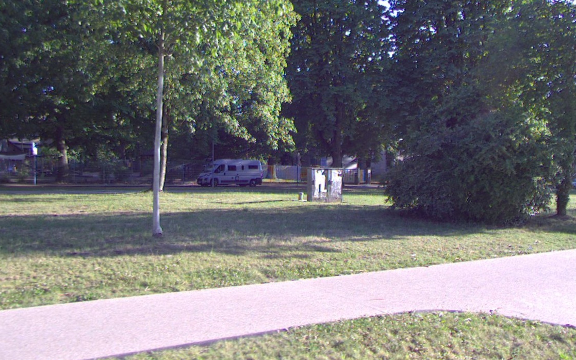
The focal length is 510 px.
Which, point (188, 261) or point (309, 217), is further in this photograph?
point (309, 217)

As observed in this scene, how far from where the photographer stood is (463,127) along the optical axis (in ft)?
42.8

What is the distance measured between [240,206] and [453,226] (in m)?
6.16

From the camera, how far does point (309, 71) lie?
37.0m

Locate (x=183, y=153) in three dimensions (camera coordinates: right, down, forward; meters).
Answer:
(-11.50, -2.81, 55.30)

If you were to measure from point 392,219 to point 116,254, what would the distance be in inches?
297

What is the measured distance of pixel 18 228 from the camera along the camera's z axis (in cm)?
891

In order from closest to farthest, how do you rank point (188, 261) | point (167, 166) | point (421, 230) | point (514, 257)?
point (188, 261)
point (514, 257)
point (421, 230)
point (167, 166)

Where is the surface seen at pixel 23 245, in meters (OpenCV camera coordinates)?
(-3.84, 0.91, 7.15)

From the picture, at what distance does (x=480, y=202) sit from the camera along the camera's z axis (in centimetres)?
1285

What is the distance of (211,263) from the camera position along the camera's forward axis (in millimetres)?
6815

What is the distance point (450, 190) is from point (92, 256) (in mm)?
9406

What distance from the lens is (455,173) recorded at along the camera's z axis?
1290 cm

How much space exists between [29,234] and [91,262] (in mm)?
2728

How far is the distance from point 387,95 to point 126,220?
26597 mm

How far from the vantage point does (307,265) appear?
23.9 ft

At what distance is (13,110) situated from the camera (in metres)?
27.2

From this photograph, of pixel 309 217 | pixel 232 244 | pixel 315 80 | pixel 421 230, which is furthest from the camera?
pixel 315 80

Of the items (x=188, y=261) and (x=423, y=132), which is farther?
(x=423, y=132)

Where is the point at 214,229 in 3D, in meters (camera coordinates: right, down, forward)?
(-1.37, 0.87, 9.35)

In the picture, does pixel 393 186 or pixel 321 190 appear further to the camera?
pixel 321 190

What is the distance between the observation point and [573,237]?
445 inches

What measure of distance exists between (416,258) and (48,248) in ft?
18.3
